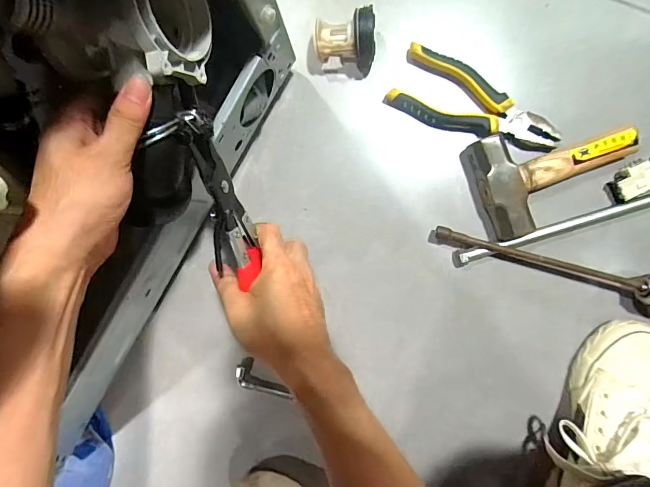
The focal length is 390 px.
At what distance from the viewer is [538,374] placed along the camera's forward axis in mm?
457

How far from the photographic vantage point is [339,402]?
0.884 ft

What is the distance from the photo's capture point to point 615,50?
427 millimetres

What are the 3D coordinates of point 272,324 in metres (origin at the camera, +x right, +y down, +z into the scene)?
(-0.039, 0.060, 0.291)

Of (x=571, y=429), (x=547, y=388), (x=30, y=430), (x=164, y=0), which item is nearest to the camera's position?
(x=30, y=430)

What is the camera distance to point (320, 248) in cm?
46.4

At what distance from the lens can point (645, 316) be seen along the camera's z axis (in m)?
0.437

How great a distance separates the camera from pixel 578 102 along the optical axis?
17.09 inches

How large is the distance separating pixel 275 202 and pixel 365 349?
206 millimetres

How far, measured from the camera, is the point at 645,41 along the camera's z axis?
42.5cm

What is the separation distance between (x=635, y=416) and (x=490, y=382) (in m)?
0.137

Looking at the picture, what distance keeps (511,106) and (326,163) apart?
211 mm

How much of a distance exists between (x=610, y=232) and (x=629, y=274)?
0.183ft

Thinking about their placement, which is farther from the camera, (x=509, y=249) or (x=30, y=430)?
(x=509, y=249)

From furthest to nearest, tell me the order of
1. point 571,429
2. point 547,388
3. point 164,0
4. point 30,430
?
point 547,388 → point 571,429 → point 164,0 → point 30,430

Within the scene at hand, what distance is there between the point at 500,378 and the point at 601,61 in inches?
14.83

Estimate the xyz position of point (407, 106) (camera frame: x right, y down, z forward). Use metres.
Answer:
(0.092, -0.153, 0.434)

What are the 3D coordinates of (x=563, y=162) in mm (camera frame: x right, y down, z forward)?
(253, -86, 413)

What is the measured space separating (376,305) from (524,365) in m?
0.188

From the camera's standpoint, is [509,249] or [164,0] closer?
[164,0]

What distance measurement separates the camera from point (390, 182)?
17.77 inches

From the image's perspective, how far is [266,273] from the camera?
1.034ft

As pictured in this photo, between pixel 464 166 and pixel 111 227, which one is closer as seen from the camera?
pixel 111 227
